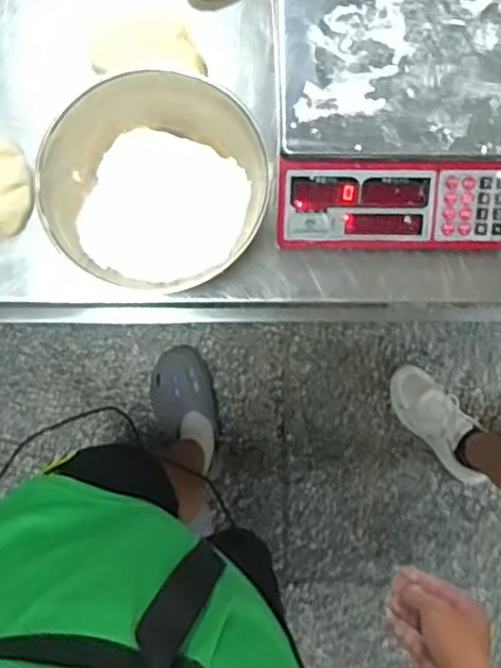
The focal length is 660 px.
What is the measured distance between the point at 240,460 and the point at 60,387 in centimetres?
41.1

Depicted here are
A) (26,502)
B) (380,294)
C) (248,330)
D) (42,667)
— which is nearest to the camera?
(42,667)

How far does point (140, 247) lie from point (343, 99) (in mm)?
275

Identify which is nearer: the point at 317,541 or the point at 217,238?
the point at 217,238

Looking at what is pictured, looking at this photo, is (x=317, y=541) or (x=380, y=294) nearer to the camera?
(x=380, y=294)

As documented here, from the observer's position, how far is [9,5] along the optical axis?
0.728 m

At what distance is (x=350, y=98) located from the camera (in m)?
0.649

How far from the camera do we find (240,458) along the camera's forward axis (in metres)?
1.464

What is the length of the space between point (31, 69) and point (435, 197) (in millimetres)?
510

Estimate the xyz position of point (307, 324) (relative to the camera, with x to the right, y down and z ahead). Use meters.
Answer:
(0.123, -0.034, 1.486)

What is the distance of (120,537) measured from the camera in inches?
22.51

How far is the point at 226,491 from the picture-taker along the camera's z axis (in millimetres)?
1454

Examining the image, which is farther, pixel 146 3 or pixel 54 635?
pixel 146 3

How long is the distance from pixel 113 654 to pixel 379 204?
0.467m

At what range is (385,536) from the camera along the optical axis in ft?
4.869

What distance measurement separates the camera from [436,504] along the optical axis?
1492mm

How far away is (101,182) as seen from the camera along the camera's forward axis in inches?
28.35

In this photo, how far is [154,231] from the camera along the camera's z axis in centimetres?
74.5

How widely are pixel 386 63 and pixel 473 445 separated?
0.909 metres

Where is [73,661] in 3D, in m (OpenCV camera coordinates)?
(-0.111, 0.193, 0.450)

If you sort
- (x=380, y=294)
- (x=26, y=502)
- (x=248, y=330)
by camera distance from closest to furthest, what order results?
(x=26, y=502) < (x=380, y=294) < (x=248, y=330)

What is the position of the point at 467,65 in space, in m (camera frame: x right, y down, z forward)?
(0.227, -0.283, 0.658)

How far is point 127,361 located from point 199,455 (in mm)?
296
